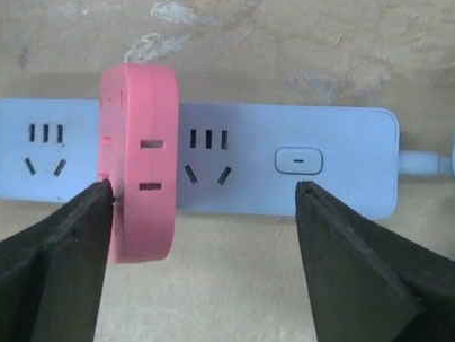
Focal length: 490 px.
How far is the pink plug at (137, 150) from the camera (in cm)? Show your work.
True span ≈ 6.1 cm
Edges: (135, 262), (140, 65)
Apparent span = √((140 − 135)² + (262 − 65)²) = 197 px
Distance from the camera = focal length × true span ÷ apparent span = 490 × 6.1 ÷ 197 = 15.2 cm
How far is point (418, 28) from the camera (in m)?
0.21
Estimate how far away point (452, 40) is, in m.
0.21
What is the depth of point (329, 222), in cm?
10.9
